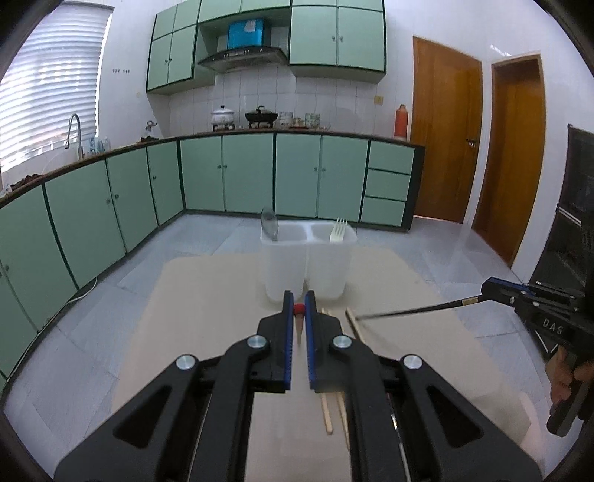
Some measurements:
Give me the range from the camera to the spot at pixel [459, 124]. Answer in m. 1.715 m
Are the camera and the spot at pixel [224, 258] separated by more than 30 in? no
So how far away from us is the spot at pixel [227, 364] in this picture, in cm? 6.2 cm
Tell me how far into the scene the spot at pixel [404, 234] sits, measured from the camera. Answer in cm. 183.8 cm
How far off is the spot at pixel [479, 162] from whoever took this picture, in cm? 182.2 cm
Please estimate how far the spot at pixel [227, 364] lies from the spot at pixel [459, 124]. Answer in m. 2.706 m
